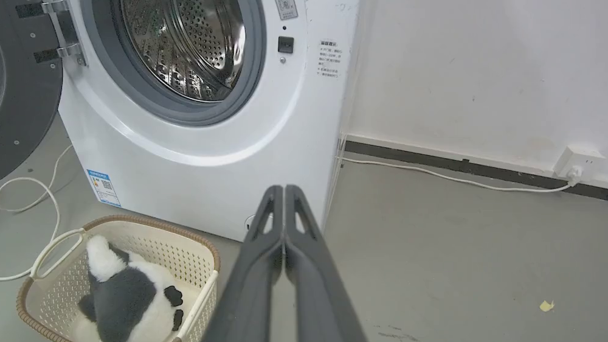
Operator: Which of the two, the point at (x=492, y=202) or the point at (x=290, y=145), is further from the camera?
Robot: Probably the point at (x=492, y=202).
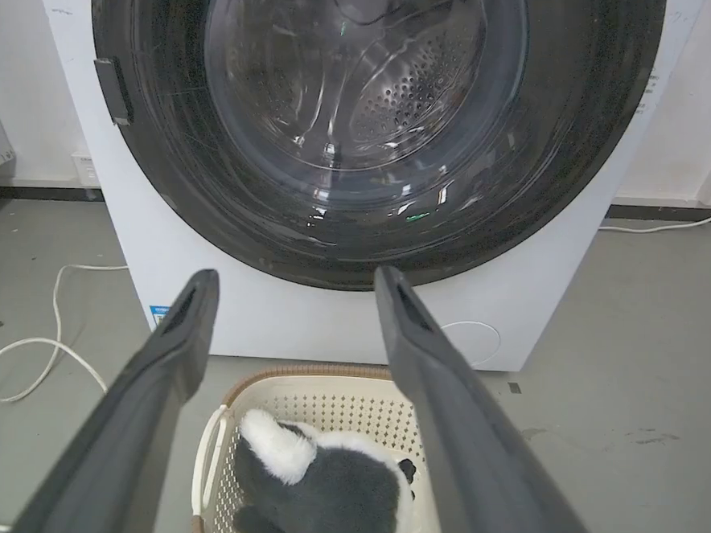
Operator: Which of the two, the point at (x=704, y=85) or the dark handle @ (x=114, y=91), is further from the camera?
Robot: Probably the point at (x=704, y=85).
